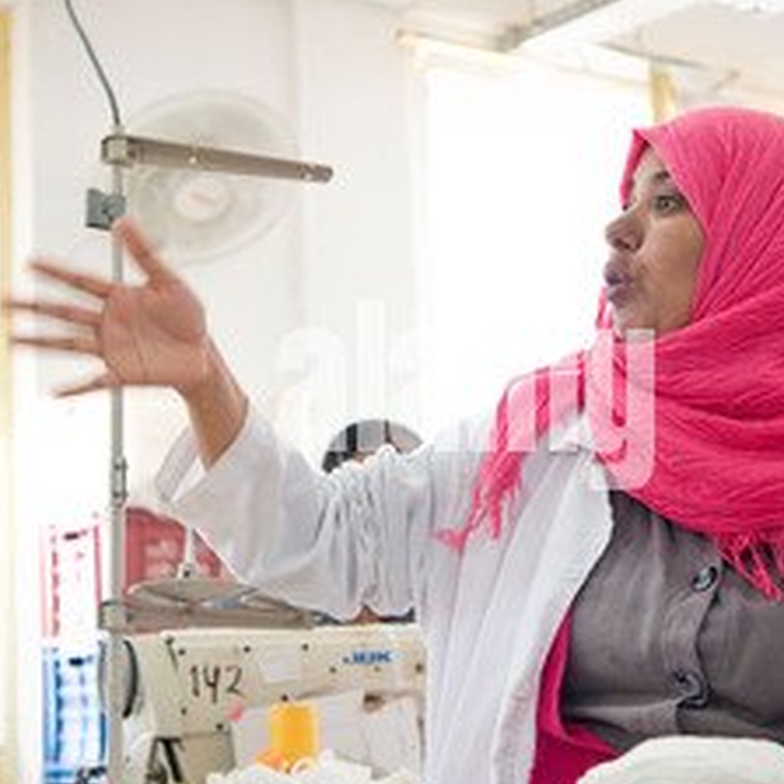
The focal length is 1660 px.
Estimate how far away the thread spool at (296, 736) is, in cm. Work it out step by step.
Endpoints: (287, 702), (287, 771)
Physical size ≈ 8.6 cm
Apparent size = 771 − 702 = 69 px
Depth = focal length × physical size ÷ apparent size = 1660 × 8.6 ÷ 69 = 206.9 cm
